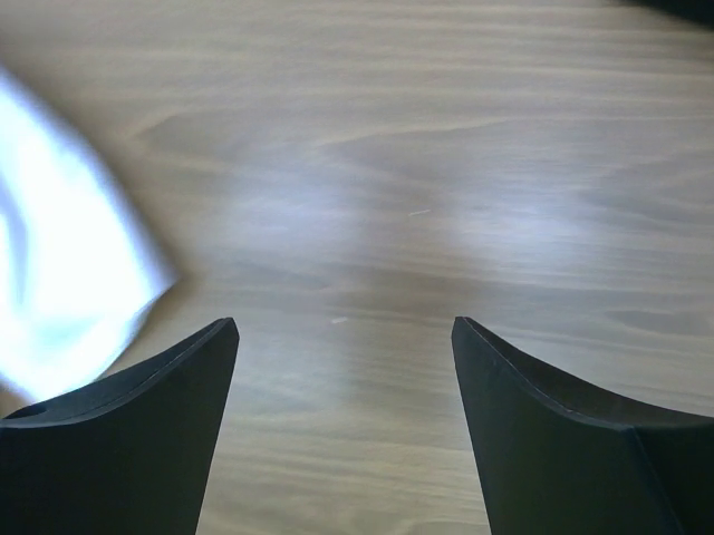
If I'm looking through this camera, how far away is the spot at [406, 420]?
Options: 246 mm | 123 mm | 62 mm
246 mm

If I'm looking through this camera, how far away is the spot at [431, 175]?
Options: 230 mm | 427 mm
230 mm

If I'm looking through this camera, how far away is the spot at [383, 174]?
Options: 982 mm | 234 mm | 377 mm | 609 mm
234 mm

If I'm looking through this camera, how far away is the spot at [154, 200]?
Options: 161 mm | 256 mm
256 mm

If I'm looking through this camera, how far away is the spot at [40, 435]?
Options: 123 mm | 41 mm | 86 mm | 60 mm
60 mm

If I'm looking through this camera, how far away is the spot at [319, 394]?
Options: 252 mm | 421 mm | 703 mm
252 mm

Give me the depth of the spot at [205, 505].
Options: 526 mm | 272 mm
272 mm

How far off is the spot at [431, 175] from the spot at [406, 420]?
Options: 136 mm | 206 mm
136 mm

